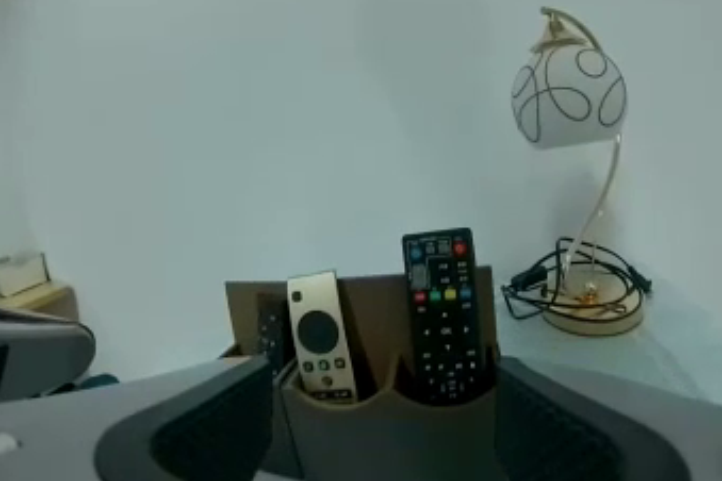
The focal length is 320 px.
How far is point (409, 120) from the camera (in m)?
0.58
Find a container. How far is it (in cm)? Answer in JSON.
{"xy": [395, 456], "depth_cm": 19.8}
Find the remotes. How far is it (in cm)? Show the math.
Pixel: (437, 307)
Opposite edges: (412, 322), (477, 313)
Size in pixels = √((477 − 412)² + (322 − 313)²) = 66 px
Physical size ≈ 4.5 cm
Distance = focal length × physical size ÷ size in pixels = 320 × 4.5 ÷ 66 = 21.8 cm
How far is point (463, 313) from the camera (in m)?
0.21
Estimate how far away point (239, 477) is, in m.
0.06
